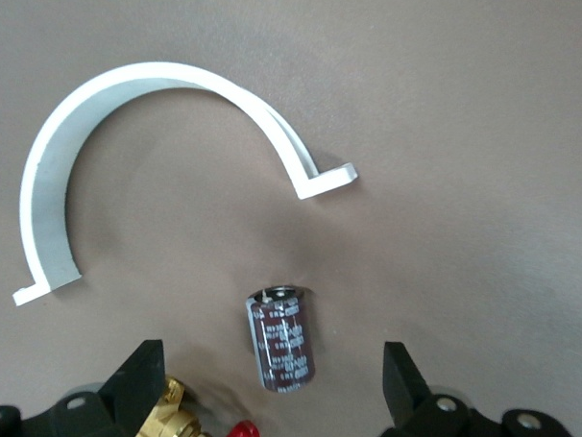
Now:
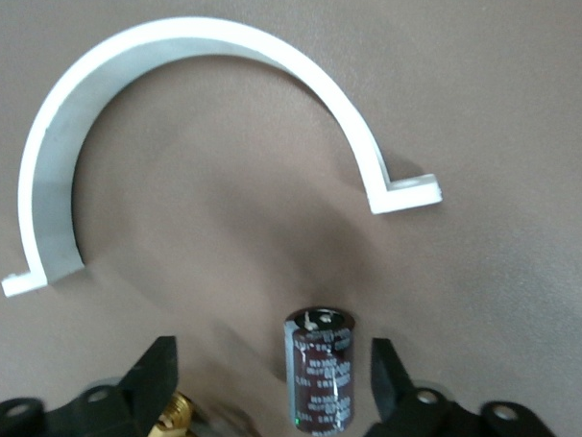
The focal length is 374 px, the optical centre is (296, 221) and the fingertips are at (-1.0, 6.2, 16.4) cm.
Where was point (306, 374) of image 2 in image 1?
[265, 339]
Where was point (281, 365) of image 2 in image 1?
[250, 338]
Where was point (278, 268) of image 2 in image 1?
[239, 258]
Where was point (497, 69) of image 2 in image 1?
[390, 72]
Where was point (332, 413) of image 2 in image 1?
[291, 370]
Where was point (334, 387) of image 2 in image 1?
[289, 347]
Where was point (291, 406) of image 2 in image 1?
[259, 370]
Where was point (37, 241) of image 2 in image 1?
[40, 258]
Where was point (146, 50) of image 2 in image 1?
[110, 92]
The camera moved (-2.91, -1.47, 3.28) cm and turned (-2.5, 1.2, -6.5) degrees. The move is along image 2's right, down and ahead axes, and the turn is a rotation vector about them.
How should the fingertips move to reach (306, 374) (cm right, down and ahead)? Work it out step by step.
Match in image 1: (265, 339)
Lens distortion: small
Corrected for the turn = (265, 339) rotated by (2.5, -1.2, 6.5) degrees = (245, 317)
Parallax in x = 245 - 306 = -61 px
Pixels from centre = 245 - 296 = -51 px
Depth = (focal length * move right - pixels from centre * move ahead) / parallax = (374 * (-2.91) - (-51) * 3.28) / (-61) = (-1088.34 - (-167.28)) / (-61) = -921.06 / (-61) = 15.1 cm
Right of the camera = (x - centre x) * depth / focal length = (306 - 296) * 15.1 / 374 = 0.4 cm
Down from the camera = (y - centre y) * depth / focal length = (374 - 221) * 15.1 / 374 = 6.2 cm
From the fingertips = (right, down, depth) - fingertips = (0.4, 6.2, 15.1) - (-1.0, 6.2, 16.4) = (1.4, 0.0, -1.3) cm
Would the fingertips close on that exact spot? yes
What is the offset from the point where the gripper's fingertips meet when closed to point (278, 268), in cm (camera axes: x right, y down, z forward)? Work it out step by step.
Match in image 1: (239, 258)
Lens distortion: small
Corrected for the turn = (239, 258) rotated by (2.5, -1.2, 6.5) degrees = (228, 235)
Parallax in x = 228 - 278 = -50 px
Pixels from centre = 228 - 296 = -68 px
Depth = (focal length * move right - pixels from centre * move ahead) / parallax = (374 * (-2.91) - (-68) * 3.28) / (-50) = (-1088.34 - (-223.04)) / (-50) = -865.3 / (-50) = 17.3 cm
Right of the camera = (x - centre x) * depth / focal length = (278 - 296) * 17.3 / 374 = -0.8 cm
Down from the camera = (y - centre y) * depth / focal length = (268 - 221) * 17.3 / 374 = 2.2 cm
From the fingertips = (right, down, depth) - fingertips = (-0.8, 2.2, 17.3) - (-1.0, 6.2, 16.4) = (0.2, -4.0, 0.9) cm
Would the fingertips close on that exact spot? no
